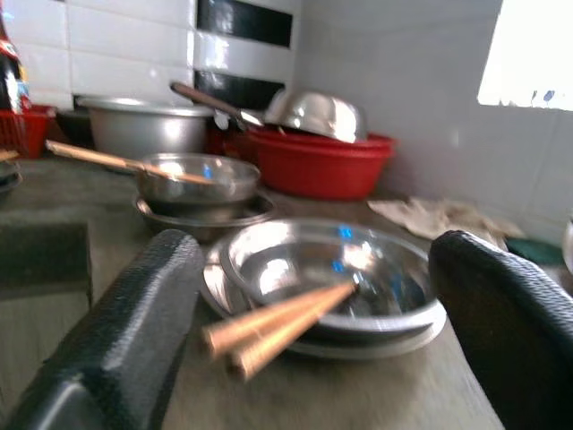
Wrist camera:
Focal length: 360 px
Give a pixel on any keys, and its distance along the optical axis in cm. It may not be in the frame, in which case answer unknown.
unknown

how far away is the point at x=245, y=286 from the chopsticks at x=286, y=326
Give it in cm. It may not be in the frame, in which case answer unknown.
6.5

